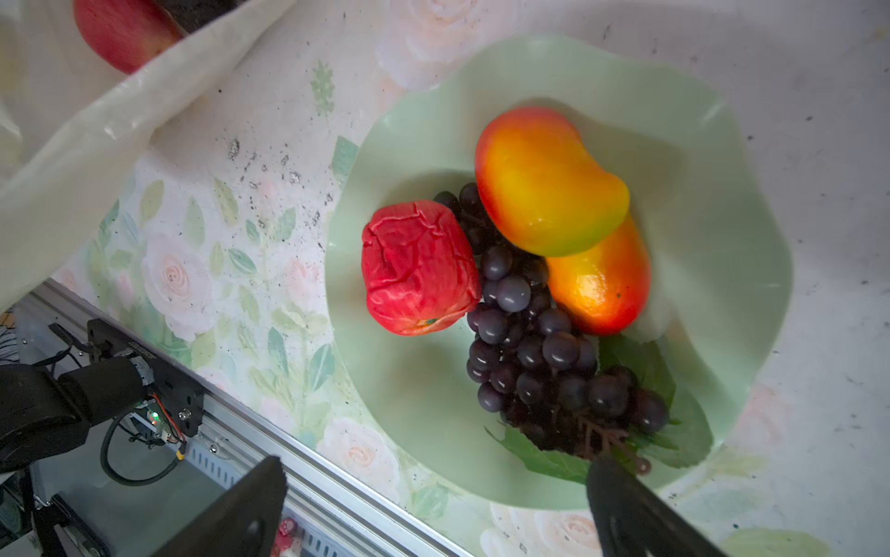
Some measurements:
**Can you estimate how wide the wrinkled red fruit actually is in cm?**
5.9

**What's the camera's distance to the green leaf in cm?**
14.0

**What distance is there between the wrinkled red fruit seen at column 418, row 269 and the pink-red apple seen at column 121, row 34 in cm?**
29.2

